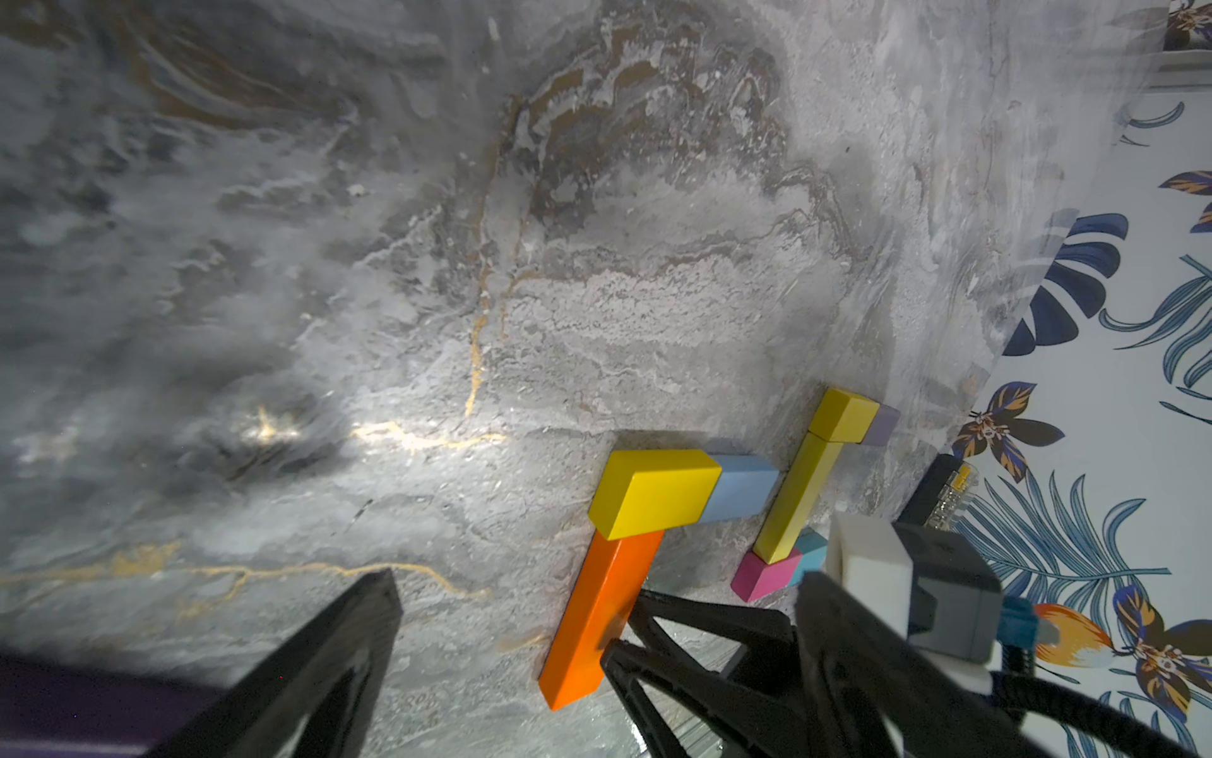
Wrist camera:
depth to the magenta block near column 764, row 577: 291 mm
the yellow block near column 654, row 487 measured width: 33 mm
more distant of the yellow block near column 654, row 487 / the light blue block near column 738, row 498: the light blue block
